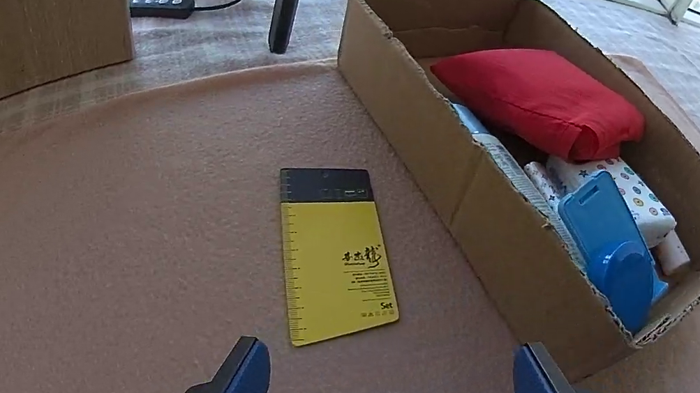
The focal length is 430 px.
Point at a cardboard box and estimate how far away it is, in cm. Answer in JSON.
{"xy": [460, 171], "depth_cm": 21.5}
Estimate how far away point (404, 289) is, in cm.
22.5
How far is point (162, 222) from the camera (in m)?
0.214
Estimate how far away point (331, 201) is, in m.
0.245
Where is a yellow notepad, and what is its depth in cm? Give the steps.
Position in the image: (337, 265)
Edge pixels: (283, 258), (384, 248)
Size in pixels = √((384 - 283)² + (258 - 248)²) = 101 px
Actual size ≈ 5.5 cm
Depth = focal length · actual size / size in pixels = 430 · 5.5 / 101 = 23.4 cm
